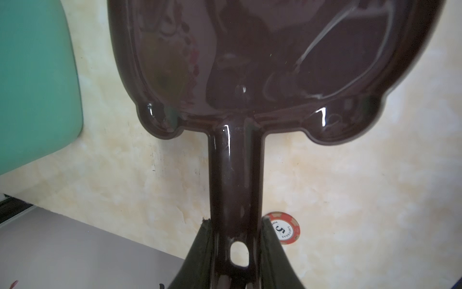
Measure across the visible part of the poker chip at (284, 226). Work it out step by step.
True size: about 4.0 cm
Edges: (275, 211), (295, 242)
Size in pixels = sqrt((295 - 275)^2 + (242 - 211)^2) = 37 px
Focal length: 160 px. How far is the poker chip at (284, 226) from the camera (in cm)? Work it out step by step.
Depth = focal length * true size / size in pixels = 160 * 4.0 / 37 = 17.3 cm
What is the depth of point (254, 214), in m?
0.080
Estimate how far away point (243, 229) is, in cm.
7.9
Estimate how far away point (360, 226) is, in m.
0.148
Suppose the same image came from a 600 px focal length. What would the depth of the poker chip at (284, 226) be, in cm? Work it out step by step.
Depth = focal length * true size / size in pixels = 600 * 4.0 / 37 = 64.9 cm
